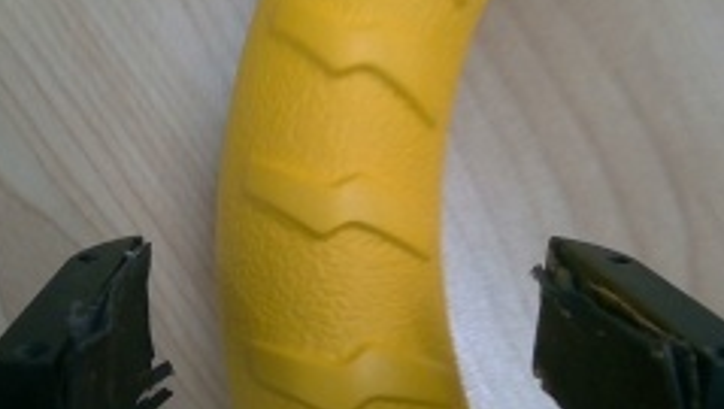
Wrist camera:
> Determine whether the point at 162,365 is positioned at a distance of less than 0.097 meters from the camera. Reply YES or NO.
NO
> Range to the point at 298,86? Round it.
0.11 meters
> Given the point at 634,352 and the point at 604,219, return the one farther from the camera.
the point at 604,219
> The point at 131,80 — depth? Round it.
0.14 meters
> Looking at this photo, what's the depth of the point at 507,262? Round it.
0.15 meters
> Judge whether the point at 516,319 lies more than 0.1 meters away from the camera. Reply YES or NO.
YES
